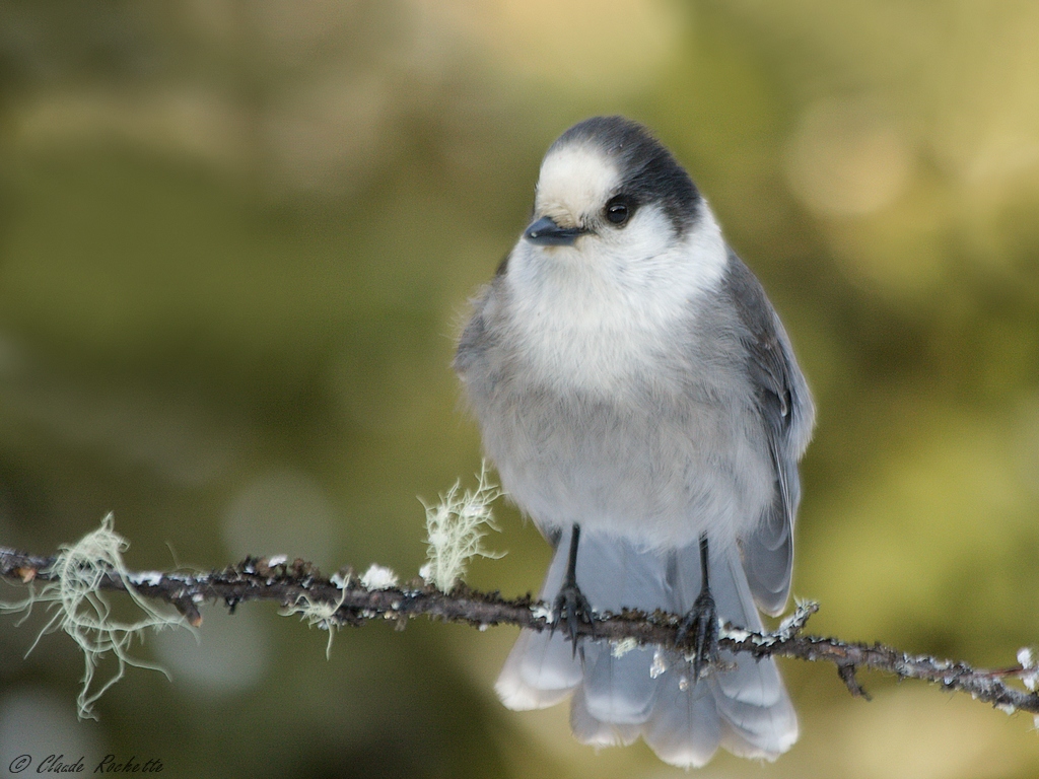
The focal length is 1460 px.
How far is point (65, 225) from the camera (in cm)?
49.6
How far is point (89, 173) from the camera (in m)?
0.504
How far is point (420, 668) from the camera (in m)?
0.511
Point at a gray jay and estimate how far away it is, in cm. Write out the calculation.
Pixel: (641, 443)
Edges: (600, 122), (688, 766)
Apparent size = √((688 - 600)² + (766 - 122)²) = 650 px
True size ≈ 21.5 cm
Depth = focal length × true size / apparent size = 1460 × 21.5 / 650 = 48.3 cm
